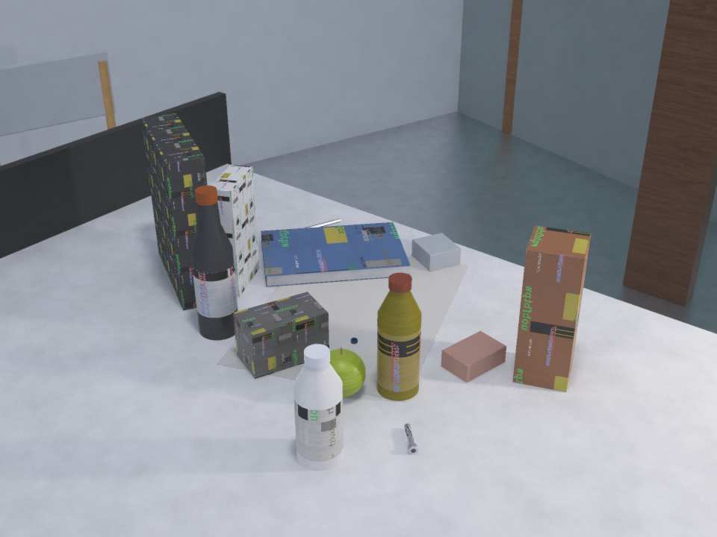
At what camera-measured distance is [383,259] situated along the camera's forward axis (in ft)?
4.871

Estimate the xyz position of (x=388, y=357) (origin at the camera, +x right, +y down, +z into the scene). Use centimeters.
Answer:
(3.8, 11.6, 115.8)

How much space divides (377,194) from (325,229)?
2.322 metres

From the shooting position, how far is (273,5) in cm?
393.3

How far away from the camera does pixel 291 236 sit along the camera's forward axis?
1559mm

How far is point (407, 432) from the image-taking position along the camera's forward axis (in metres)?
1.120

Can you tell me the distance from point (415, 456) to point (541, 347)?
0.232m

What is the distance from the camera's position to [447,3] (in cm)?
447.5

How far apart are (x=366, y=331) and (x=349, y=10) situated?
3121 mm

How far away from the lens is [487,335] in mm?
1273

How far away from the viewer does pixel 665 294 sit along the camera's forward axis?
3095 millimetres

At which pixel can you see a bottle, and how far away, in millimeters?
(399, 341), 1141 millimeters

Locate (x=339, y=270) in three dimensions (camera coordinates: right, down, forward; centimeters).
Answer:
(-3.1, 0.3, 145.4)

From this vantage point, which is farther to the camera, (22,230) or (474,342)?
(22,230)

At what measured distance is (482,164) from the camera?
4174mm

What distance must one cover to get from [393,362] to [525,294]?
192mm

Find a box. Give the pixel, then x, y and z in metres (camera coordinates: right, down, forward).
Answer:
(279, 333), at (-0.108, 0.089, 1.217)

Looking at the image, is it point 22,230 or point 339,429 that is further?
point 22,230
